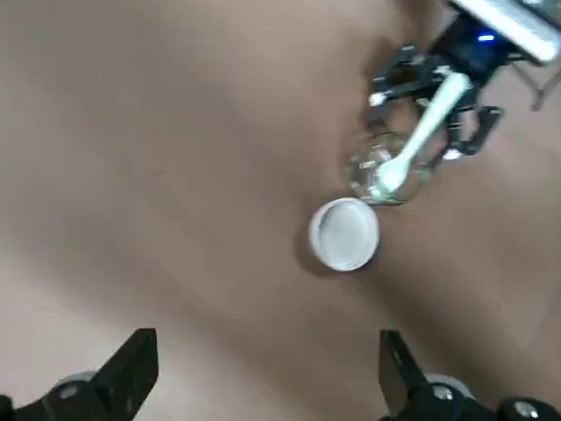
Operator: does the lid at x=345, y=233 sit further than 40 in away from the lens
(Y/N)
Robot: N
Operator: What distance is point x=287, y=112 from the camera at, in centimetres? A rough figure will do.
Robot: 44
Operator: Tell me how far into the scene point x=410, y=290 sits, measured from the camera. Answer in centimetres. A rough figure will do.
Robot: 49
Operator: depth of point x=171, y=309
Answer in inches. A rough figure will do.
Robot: 15
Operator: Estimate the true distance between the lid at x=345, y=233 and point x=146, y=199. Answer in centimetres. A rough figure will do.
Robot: 22
